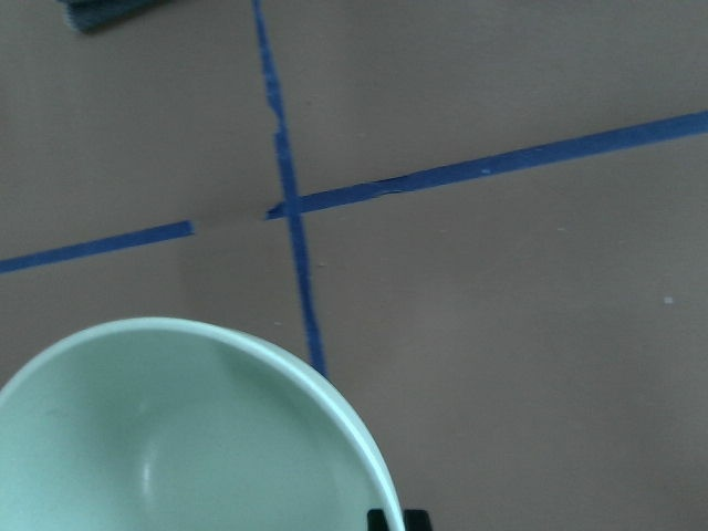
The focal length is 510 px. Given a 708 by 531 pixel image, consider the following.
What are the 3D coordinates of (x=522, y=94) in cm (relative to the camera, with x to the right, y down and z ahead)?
(8.6, -8.7, 26.2)

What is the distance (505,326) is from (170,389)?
0.549 ft

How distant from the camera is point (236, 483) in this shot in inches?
7.57

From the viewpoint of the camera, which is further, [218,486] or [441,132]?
[441,132]

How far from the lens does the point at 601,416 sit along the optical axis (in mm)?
254

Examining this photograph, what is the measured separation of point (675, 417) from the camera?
0.799 feet

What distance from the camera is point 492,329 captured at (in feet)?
0.888

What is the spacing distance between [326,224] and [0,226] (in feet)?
0.866

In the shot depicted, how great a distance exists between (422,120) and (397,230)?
2.43 inches

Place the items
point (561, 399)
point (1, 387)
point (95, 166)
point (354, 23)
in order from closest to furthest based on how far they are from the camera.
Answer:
point (561, 399), point (354, 23), point (95, 166), point (1, 387)

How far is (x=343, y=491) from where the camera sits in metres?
0.186

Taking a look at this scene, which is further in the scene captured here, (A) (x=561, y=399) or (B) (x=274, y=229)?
(B) (x=274, y=229)

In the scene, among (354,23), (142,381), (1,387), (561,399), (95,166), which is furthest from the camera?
(1,387)

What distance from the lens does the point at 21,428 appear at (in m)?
0.178

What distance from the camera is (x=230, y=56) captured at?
1.036 feet

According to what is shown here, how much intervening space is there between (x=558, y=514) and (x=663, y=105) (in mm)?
209

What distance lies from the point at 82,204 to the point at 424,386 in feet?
0.869

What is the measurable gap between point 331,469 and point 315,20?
243mm

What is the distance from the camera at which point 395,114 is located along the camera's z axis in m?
0.284

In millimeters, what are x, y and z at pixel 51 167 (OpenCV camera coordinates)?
(-218, -69, 366)

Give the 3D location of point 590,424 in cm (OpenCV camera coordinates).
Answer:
(11.7, 8.0, 25.5)

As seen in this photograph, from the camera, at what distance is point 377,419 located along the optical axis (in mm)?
294

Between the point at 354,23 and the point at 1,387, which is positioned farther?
the point at 1,387
